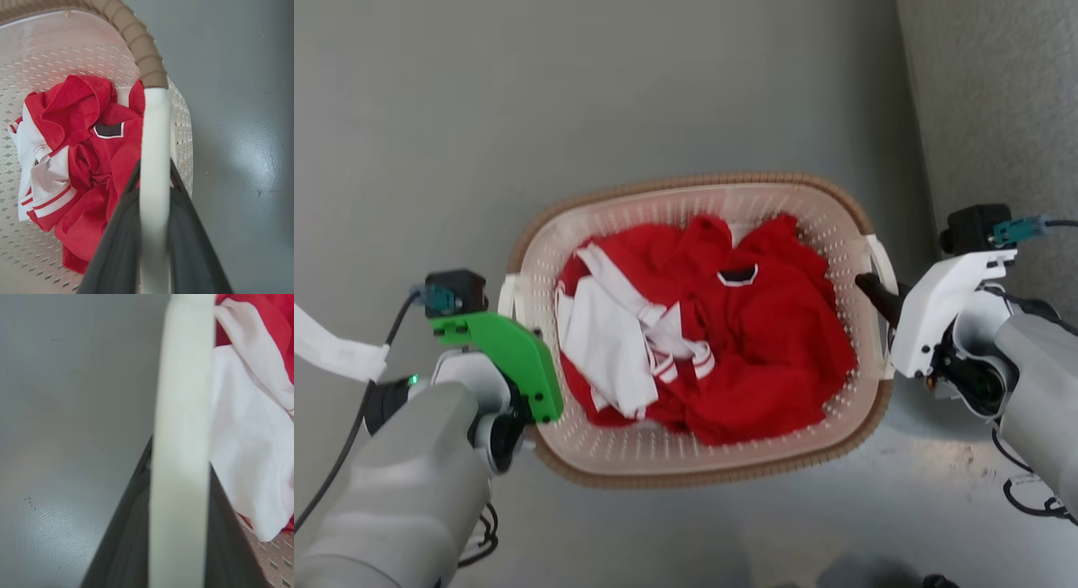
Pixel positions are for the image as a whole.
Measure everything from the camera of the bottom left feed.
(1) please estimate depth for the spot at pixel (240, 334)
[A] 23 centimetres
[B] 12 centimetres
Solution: B
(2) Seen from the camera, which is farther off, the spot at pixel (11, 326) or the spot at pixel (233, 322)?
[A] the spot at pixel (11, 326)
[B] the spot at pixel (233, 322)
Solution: A
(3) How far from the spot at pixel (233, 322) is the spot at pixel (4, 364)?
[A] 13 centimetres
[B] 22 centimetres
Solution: B
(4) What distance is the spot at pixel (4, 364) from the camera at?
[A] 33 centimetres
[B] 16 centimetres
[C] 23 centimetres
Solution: C
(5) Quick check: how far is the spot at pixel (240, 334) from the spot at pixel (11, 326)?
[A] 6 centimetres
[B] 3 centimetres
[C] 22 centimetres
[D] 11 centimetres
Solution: C
